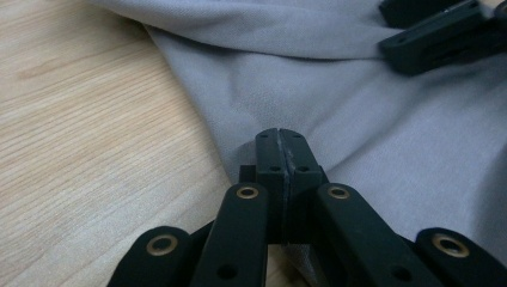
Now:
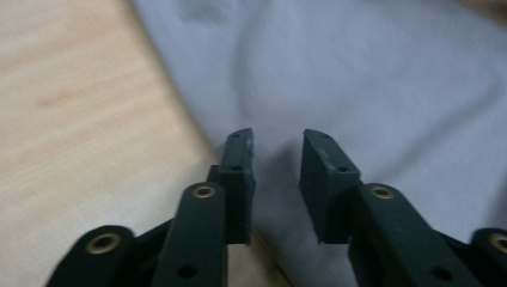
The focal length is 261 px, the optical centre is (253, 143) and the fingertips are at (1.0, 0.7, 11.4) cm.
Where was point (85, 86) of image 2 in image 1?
[68, 60]
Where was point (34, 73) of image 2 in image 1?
[13, 47]
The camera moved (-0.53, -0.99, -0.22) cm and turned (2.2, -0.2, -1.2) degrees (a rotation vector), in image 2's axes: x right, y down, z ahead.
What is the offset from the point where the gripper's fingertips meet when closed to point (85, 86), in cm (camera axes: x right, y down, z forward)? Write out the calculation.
Same point in image 1: (68, 60)
Lens distortion: small
With the camera's turn undone = (68, 60) rotated by (-2.2, 0.2, 1.2) degrees = (73, 67)
Shift in y = 67 - 86 = -19 px
Pixels from centre = 67 - 143 = -76 px
Depth = (focal length · move down - pixels from centre · move ahead) / shift = (261 · (-0.99) - (-76) · (-0.22)) / (-19) = (-258.39 - 16.72) / (-19) = -275.11 / (-19) = 14.5 cm
Right of the camera ≈ -9.5 cm
Down from the camera ≈ -3.2 cm
Offset = (right, down, depth) - fingertips = (-9.5, -3.2, 14.5) - (1.0, 0.7, 11.4) = (-10.5, -3.9, 3.1) cm
Between the fingers? no
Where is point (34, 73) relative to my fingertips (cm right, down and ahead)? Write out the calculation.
Same point in image 1: (13, 47)
Lens distortion: small
With the camera's turn undone = (13, 47) rotated by (-2.2, 0.2, 1.2) degrees = (20, 54)
Shift in y = 54 - 73 = -19 px
Pixels from centre = 54 - 143 = -89 px
Depth = (focal length · move down - pixels from centre · move ahead) / shift = (261 · (-0.99) - (-89) · (-0.22)) / (-19) = (-258.39 - 19.58) / (-19) = -277.97 / (-19) = 14.6 cm
Right of the camera ≈ -12.5 cm
Down from the camera ≈ -4.0 cm
Offset = (right, down, depth) - fingertips = (-12.5, -4.0, 14.6) - (1.0, 0.7, 11.4) = (-13.5, -4.7, 3.2) cm
Between the fingers? no
